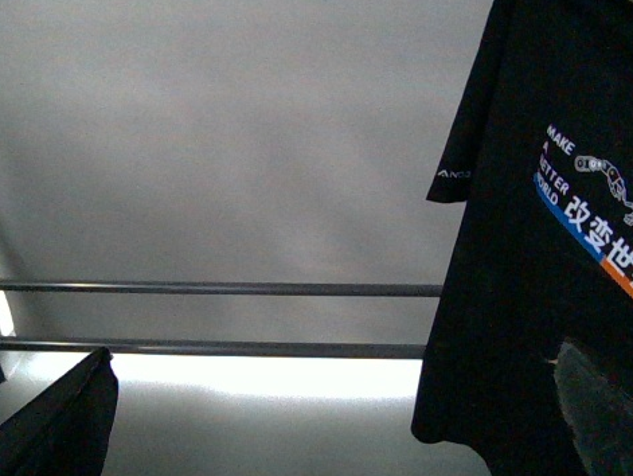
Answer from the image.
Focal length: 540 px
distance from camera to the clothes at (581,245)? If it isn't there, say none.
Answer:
Roughly 58 cm
